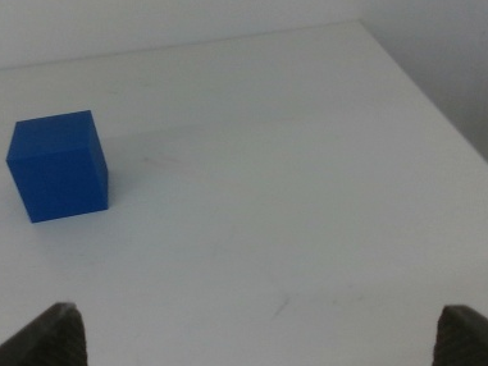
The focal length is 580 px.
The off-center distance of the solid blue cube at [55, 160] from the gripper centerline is 11.5 centimetres left.
